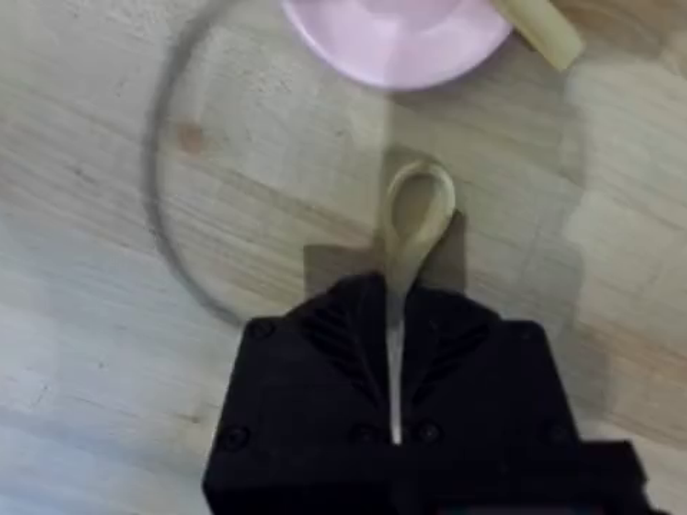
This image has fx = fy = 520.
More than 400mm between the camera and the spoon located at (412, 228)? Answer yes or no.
No
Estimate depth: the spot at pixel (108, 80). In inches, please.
Somewhere near 7.3in.
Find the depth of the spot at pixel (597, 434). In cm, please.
23.0cm.
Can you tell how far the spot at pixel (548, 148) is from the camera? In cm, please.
Depth: 17.9cm.
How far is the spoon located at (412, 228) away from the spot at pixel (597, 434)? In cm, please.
Straight line: 13.2cm.
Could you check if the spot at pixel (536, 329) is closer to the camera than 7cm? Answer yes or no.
No
